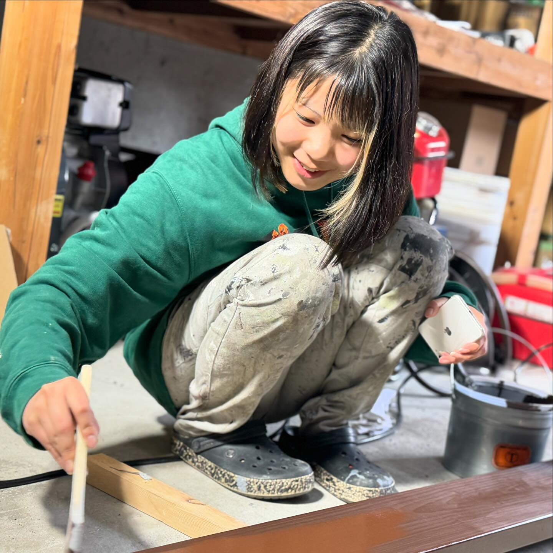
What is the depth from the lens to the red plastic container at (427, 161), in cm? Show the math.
Edges: (427, 113), (421, 199)
Real span parallel to the image plane ≈ 22.5 cm
Span in pixels = √((427 - 421)² + (199 - 113)²) = 86 px
Focal length ≈ 680 px
Depth = focal length × real span / span in pixels = 680 × 22.5 / 86 = 177.9 cm
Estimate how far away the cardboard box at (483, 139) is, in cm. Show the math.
Edges: (490, 107), (476, 173)
Real span parallel to the image plane ≈ 25.7 cm
Span in pixels = √((490 - 476)² + (173 - 107)²) = 67 px
Depth = focal length × real span / span in pixels = 680 × 25.7 / 67 = 260.8 cm
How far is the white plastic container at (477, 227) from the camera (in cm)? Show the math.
Edges: (505, 177), (486, 274)
Real span parallel to the image plane ≈ 31.8 cm
Span in pixels = √((505 - 486)² + (274 - 177)²) = 99 px
Depth = focal length × real span / span in pixels = 680 × 31.8 / 99 = 218.4 cm
